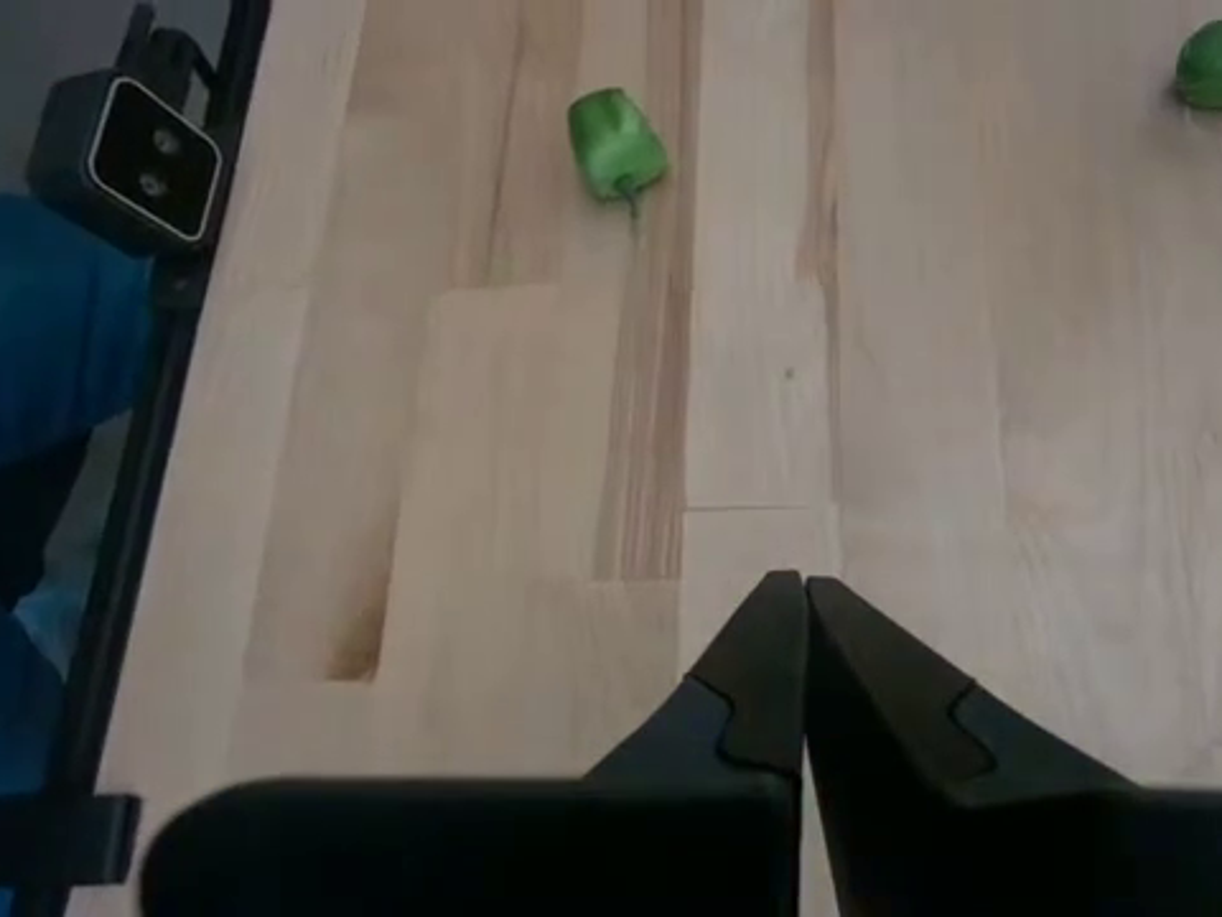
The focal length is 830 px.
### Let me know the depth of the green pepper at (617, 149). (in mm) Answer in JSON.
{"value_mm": 266}

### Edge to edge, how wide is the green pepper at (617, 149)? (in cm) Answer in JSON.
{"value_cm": 2.6}

